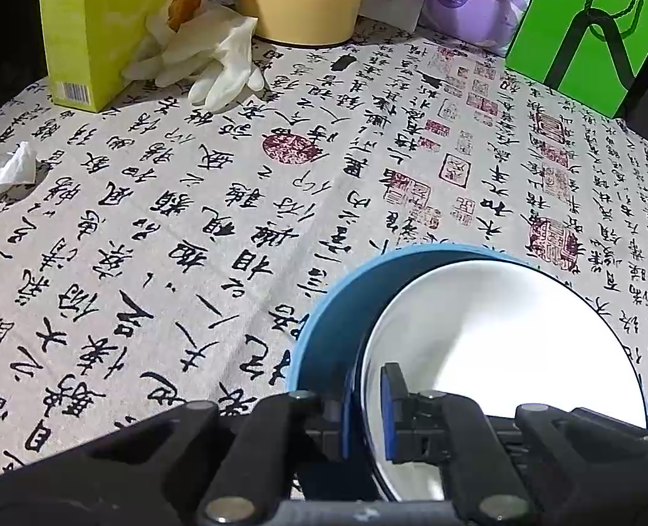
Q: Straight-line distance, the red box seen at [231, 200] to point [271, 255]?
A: no red box in view
Q: Find the calligraphy-cloth table. Give the pixel, then the depth in mm.
A: [246, 192], 306 mm
Q: Could you check which is nearer to the camera, point [416, 133] or point [92, 39]?
A: point [92, 39]
